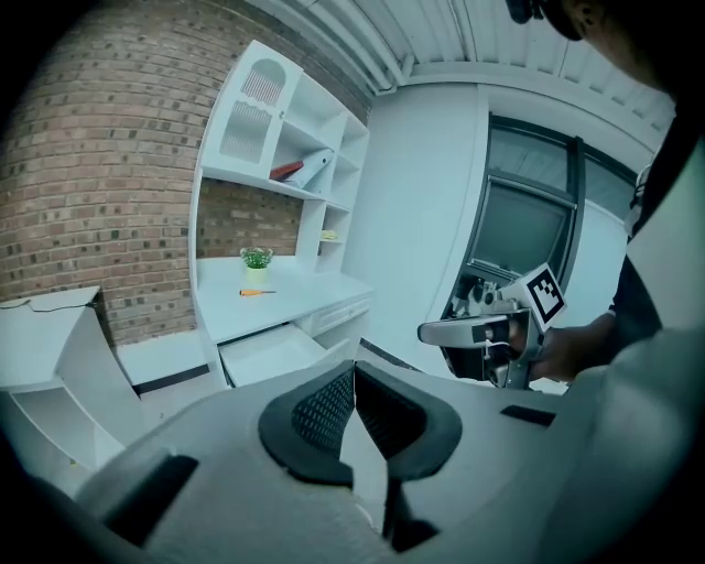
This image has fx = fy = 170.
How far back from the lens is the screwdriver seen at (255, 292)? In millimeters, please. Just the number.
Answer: 682
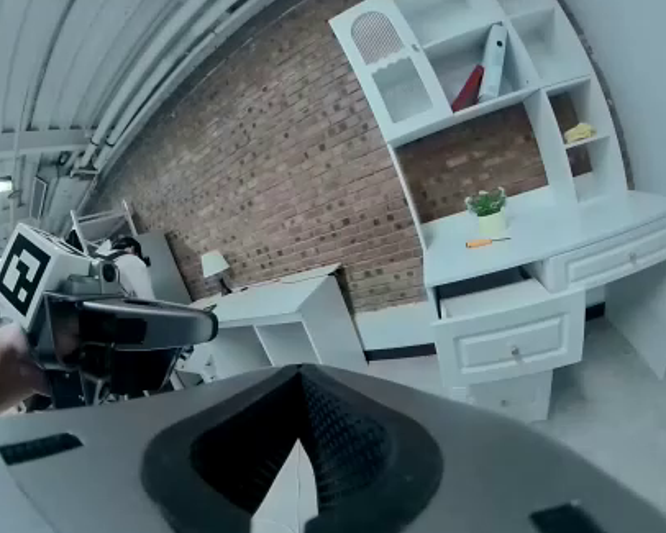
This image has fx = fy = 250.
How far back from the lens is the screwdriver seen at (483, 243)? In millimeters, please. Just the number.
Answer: 881
